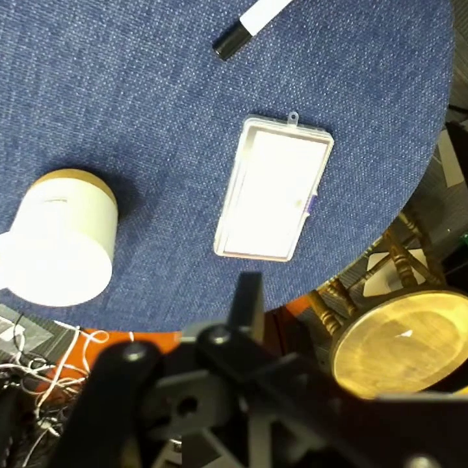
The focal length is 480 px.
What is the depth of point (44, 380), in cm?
166.6
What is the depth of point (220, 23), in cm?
42.7
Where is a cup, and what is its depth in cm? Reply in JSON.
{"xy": [52, 255], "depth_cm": 39.4}
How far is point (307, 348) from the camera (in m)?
1.58
